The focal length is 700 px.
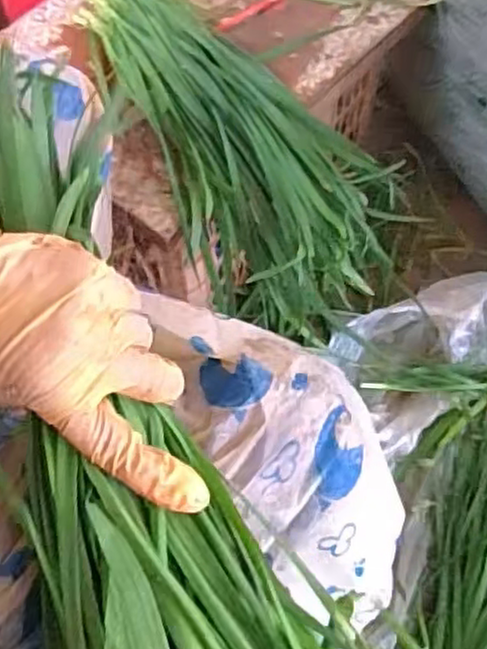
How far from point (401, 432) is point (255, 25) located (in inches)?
17.96

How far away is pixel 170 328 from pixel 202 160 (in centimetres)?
29.7

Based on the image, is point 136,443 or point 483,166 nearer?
point 136,443

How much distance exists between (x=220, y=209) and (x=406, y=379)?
0.299 meters

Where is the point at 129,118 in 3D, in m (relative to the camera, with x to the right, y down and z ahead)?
(-0.112, -0.202, 0.694)

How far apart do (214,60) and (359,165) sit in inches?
6.58

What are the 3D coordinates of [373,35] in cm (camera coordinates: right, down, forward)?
(13.3, -29.5, 72.4)

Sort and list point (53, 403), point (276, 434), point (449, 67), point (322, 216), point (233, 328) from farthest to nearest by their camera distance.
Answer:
point (449, 67), point (322, 216), point (233, 328), point (276, 434), point (53, 403)

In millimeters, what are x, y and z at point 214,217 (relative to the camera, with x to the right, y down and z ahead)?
(-26, -97, 640)

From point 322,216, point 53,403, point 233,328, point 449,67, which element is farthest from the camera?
point 449,67

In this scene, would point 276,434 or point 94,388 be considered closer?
point 94,388

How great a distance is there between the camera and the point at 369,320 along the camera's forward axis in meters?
0.778

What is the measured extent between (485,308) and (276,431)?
1.471ft

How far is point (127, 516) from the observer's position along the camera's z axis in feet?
0.958

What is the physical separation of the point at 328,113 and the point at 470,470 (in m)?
0.417

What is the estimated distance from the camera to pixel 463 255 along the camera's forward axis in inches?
35.75

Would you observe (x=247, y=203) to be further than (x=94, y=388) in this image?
Yes

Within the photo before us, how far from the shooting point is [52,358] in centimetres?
29.2

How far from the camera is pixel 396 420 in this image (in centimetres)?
76.7

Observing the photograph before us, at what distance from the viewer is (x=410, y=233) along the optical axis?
926mm

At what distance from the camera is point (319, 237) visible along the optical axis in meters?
0.630

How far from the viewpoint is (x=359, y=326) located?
2.550ft

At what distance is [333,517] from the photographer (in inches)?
16.02
